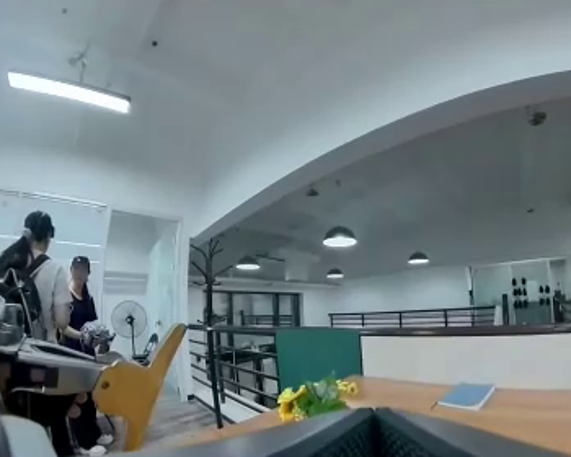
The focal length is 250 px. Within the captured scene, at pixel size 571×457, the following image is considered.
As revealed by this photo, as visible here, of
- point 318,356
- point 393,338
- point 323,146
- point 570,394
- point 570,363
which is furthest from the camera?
point 323,146

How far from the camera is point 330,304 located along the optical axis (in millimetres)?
5576

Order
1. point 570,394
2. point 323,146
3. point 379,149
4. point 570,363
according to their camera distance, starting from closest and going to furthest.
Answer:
point 570,394 → point 570,363 → point 379,149 → point 323,146

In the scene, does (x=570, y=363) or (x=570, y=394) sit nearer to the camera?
(x=570, y=394)

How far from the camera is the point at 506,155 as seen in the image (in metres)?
2.73

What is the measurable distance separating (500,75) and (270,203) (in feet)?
6.70

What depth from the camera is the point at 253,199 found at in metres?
2.44

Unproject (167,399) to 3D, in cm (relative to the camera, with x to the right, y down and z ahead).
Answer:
(-177.4, 214.0, 291.2)

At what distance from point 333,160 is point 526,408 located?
1.76m

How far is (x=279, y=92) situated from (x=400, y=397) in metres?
2.79

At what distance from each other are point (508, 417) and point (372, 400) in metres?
0.47

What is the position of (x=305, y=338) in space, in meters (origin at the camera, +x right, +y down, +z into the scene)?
(0.093, 0.636, 1.356)

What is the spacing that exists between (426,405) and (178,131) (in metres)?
4.19

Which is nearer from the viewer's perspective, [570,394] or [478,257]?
[570,394]

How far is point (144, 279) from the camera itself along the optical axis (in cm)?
473.8

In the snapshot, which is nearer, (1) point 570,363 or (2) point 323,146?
(1) point 570,363

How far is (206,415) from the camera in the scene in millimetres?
2307

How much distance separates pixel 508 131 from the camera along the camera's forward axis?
237.8cm

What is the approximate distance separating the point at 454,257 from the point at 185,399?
5.36 m

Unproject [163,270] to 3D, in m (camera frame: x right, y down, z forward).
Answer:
(-1.838, 0.548, 3.757)

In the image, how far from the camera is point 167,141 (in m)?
3.70

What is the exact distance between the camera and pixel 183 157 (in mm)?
3792

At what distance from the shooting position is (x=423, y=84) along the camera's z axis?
4.018ft
